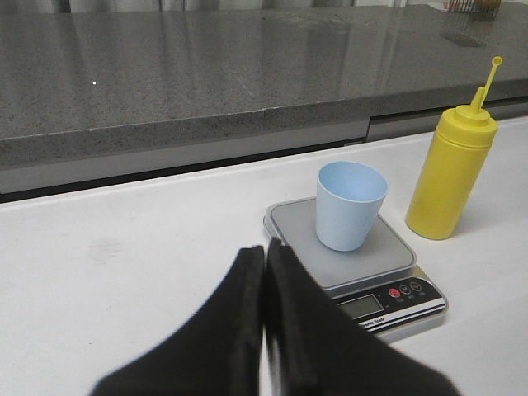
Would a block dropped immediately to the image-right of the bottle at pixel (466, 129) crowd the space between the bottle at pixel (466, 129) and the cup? no
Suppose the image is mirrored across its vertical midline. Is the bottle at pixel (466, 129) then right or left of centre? left
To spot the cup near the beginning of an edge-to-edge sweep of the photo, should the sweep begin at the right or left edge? right
